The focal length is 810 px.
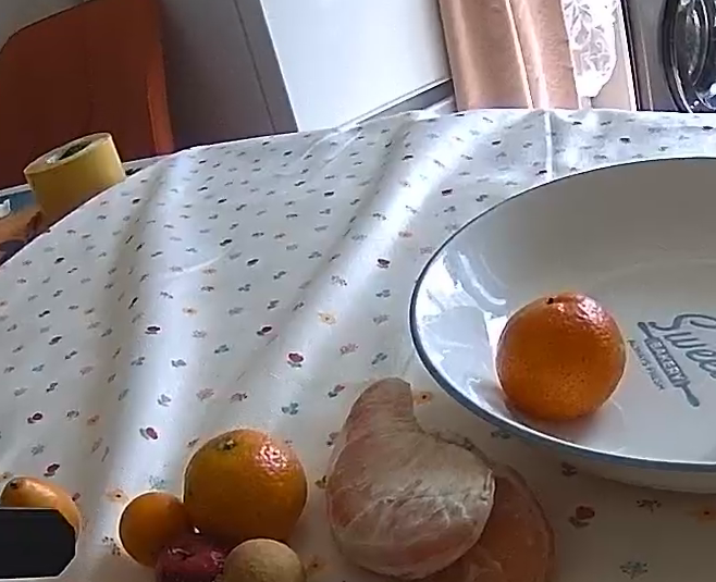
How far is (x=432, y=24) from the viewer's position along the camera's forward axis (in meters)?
1.288

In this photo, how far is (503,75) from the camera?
1319 millimetres

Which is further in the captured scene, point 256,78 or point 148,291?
point 256,78

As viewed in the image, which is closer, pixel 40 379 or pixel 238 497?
pixel 238 497

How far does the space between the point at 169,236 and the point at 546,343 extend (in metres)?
0.308

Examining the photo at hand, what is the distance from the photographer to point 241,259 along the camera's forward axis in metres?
0.463

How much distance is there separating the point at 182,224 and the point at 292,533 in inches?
12.42

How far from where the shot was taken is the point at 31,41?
4.335 feet

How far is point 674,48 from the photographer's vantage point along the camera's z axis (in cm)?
171.3

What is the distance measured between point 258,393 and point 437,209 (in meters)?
0.174

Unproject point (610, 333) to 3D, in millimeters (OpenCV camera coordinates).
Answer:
(80, 12, 249)

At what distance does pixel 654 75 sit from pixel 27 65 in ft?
4.179

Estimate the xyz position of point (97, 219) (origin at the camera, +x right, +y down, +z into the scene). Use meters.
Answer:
(-0.194, -0.058, 0.587)

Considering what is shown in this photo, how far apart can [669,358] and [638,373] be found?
15mm

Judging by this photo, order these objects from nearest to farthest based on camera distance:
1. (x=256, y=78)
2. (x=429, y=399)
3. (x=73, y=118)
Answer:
1. (x=429, y=399)
2. (x=256, y=78)
3. (x=73, y=118)

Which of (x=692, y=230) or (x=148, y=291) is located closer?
(x=692, y=230)

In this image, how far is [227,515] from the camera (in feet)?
0.792

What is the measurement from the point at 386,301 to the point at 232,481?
152mm

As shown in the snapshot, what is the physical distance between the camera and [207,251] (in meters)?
0.483

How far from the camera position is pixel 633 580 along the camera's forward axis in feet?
0.664

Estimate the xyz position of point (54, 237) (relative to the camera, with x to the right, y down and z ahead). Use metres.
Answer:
(-0.222, -0.045, 0.571)

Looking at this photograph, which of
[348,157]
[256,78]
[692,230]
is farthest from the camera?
[256,78]

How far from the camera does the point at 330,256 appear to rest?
0.434 m
